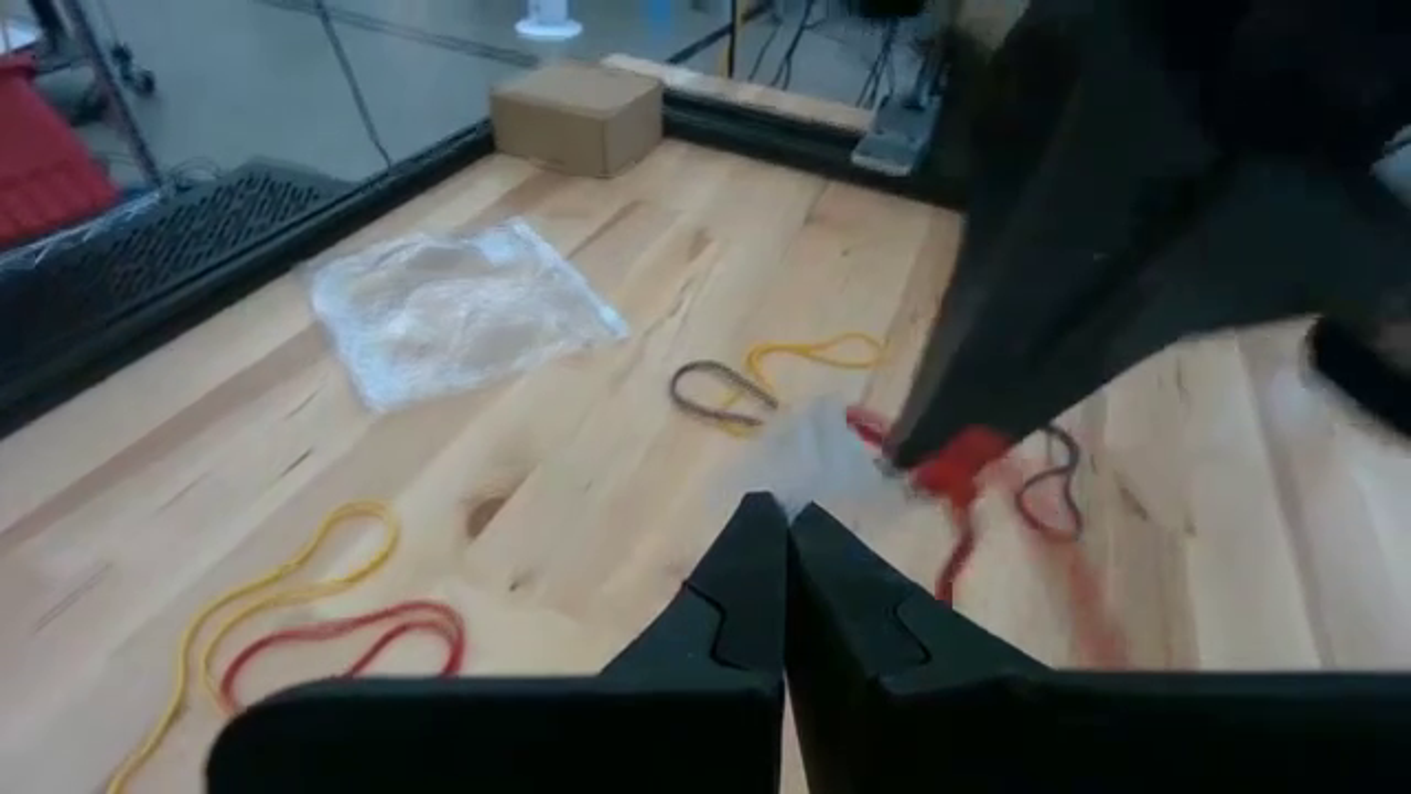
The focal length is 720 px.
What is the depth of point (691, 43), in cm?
340.9
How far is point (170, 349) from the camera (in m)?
0.388
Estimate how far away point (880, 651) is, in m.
0.061
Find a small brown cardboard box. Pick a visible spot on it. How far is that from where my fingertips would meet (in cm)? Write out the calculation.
Where the fingertips would meet: pixel (777, 529), depth ≈ 11.0 cm
Small brown cardboard box: pixel (576, 113), depth ≈ 55.8 cm
Forward = object depth − fingertip depth = 55.8 − 11.0 = 44.8 cm
Right of the fingertips ≈ -11.6 cm
Down from the fingertips ≈ -24.7 cm
Total distance = √(forward² + right² + down²) = √(44.8² + (-11.6)² + (-24.7)²) = 52.5 cm
